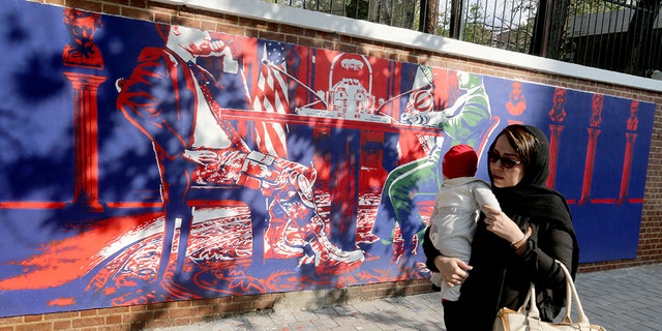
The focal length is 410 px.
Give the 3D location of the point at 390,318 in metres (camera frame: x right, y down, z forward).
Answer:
(0.59, 1.50, 4.07)

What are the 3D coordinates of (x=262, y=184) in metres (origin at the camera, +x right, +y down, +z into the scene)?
(-0.63, 0.18, 3.80)

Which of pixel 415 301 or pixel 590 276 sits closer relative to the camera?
pixel 415 301

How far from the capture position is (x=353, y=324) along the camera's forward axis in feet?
12.7

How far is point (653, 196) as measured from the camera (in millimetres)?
6312

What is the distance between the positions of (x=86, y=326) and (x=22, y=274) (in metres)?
0.63

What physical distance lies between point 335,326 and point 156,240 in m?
1.76

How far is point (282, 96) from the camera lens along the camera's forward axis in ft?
12.5

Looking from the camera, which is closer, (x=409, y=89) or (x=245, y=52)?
(x=245, y=52)

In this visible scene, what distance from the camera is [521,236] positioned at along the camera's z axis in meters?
1.76

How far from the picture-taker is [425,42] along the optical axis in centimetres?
440

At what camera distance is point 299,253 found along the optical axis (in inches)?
157

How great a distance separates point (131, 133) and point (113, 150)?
19cm

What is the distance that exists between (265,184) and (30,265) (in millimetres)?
1866

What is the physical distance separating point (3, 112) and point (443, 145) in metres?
3.95

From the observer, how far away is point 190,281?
3602 mm

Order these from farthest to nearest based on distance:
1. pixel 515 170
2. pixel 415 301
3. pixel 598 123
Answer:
pixel 598 123 → pixel 415 301 → pixel 515 170

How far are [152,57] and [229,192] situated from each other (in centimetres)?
128

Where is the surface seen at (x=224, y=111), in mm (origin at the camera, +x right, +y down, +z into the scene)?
(-920, -471, 3596)

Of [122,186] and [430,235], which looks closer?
[430,235]

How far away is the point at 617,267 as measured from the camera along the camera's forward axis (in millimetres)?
6168

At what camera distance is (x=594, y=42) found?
604 centimetres

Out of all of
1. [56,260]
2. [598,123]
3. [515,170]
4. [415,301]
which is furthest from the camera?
[598,123]
